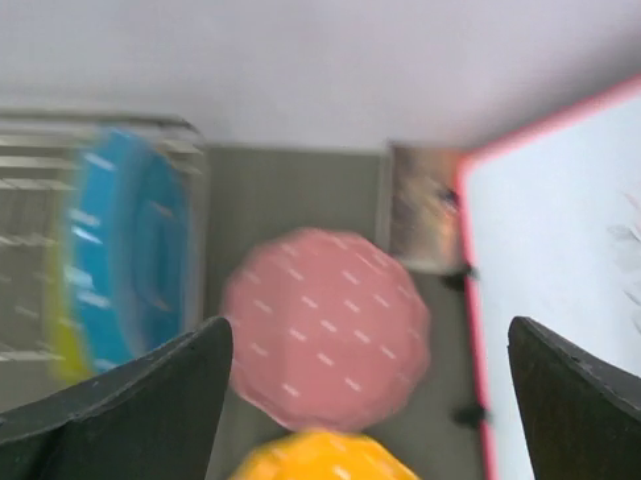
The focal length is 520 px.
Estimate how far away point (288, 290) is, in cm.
51.4
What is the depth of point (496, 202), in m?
0.54
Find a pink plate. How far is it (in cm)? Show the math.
Position in the image: (327, 315)
Edges: (325, 231), (325, 427)
Size in pixels = 427 - 231 = 196 px
Actual size: about 19.2 cm
Distance from the camera = focal length * actual size / size in pixels = 520 * 19.2 / 196 = 50.9 cm
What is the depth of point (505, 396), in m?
0.48
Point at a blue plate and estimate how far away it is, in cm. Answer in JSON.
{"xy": [128, 207], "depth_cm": 33.0}
